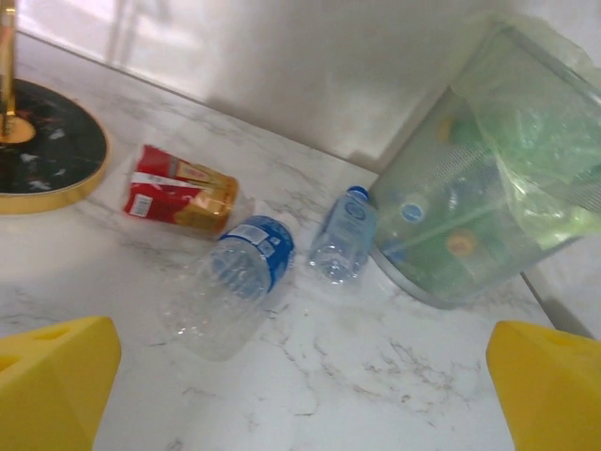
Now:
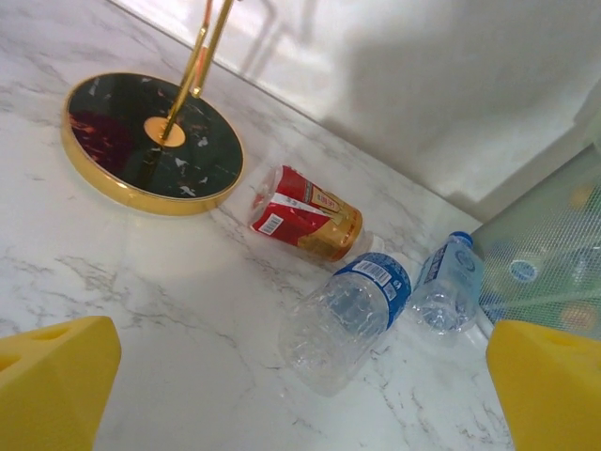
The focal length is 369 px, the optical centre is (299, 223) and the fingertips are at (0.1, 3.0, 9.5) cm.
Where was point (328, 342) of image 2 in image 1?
[211, 310]
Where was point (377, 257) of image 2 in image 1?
[253, 219]
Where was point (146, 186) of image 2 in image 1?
out of view
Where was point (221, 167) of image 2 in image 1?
[81, 157]
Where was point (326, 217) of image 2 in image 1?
[196, 189]
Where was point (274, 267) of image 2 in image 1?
[156, 248]
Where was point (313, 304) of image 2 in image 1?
[192, 276]
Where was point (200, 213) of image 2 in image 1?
[63, 207]
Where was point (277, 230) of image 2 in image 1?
[150, 211]
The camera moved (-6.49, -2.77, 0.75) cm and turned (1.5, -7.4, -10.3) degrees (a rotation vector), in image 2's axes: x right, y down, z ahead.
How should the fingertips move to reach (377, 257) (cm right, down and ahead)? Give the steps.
In image 1: (253, 219)
Lens distortion: small
Without the rotation = (253, 219) rotated by (-1.5, 7.4, 10.3) degrees = (301, 225)
Parallax in x = 301 − 377 = -76 px
Pixels from centre = 301 − 299 = 2 px
Depth = (focal length × move right − pixels from centre × move ahead) ÷ parallax = (369 × (-6.49) − 2 × 0.75) ÷ (-76) = (-2394.81 − 1.5) ÷ (-76) = -2396.31 ÷ (-76) = 31.5 cm
Right of the camera = (x − centre x) × depth ÷ focal length = (377 − 299) × 31.5 ÷ 369 = 6.7 cm
Down from the camera = (y − centre y) × depth ÷ focal length = (257 − 223) × 31.5 ÷ 369 = 2.9 cm
Offset = (right, down, depth) − fingertips = (6.7, 2.9, 31.5) − (0.1, 3.0, 9.5) = (6.6, -0.1, 22.0) cm
Between the fingers? no
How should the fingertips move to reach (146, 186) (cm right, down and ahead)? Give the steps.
In image 1: out of view, so can't triangulate
Depth ≈ 28.1 cm
Right of the camera = (x − centre x) × depth ÷ focal length = (146 − 299) × 28.1 ÷ 369 = -11.7 cm
Down from the camera = (y − centre y) × depth ÷ focal length = (186 − 223) × 28.1 ÷ 369 = -2.8 cm
Offset = (right, down, depth) − fingertips = (-11.7, -2.8, 28.1) − (0.1, 3.0, 9.5) = (-11.8, -5.8, 18.6) cm
Between the fingers? no
